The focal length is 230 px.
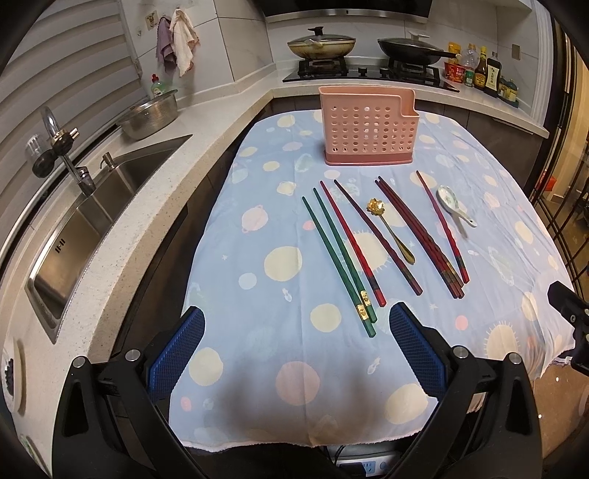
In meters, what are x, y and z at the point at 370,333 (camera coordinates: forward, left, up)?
(0.219, -0.080, -0.101)

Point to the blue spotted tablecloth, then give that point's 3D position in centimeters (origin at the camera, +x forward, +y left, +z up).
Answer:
(279, 331), at (23.7, 1.7, -10.2)

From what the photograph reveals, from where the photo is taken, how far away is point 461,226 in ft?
0.95

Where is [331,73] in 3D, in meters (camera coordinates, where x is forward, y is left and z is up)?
(0.786, -0.156, 0.720)

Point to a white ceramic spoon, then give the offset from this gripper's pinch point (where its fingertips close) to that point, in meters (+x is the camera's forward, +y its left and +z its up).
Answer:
(453,204), offset (0.185, -0.269, 0.094)

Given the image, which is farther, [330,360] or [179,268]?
[179,268]

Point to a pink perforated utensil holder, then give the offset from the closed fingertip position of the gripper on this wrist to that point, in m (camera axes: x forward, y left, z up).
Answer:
(369, 128), offset (0.220, -0.130, 0.229)

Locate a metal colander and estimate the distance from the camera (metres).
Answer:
(151, 114), 0.588 metres

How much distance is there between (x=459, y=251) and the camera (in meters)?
0.26

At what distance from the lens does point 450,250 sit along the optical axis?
0.879ft

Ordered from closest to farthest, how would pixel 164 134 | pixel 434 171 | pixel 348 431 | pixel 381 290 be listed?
pixel 348 431
pixel 381 290
pixel 434 171
pixel 164 134

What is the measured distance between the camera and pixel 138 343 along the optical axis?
0.833ft

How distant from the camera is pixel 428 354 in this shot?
2.68 inches

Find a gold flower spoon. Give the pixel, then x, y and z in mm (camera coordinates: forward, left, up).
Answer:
(390, 230), at (305, -136, 13)

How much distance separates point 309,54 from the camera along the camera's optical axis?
74.5 cm

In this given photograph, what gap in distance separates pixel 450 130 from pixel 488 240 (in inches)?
16.57

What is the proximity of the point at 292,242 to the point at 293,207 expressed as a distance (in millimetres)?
68

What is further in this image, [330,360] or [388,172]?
[388,172]

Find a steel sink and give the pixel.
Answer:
[91, 205]

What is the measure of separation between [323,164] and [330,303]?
0.918 feet

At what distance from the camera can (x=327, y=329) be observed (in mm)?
231

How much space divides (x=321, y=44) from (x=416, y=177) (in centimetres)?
75.5

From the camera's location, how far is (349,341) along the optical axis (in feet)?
0.72
